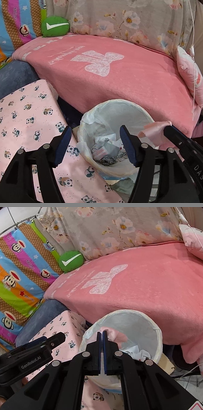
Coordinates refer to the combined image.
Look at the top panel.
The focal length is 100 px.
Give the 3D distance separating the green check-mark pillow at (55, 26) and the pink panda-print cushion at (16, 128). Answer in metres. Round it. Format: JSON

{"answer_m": 1.10}

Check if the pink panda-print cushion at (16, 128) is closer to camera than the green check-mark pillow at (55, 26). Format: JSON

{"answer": true}

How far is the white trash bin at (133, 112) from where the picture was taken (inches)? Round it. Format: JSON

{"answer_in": 14}

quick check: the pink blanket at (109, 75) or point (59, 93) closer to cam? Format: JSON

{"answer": "pink blanket at (109, 75)"}

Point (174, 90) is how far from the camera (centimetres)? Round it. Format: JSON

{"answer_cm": 37}

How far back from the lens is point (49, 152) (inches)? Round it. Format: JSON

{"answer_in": 3}

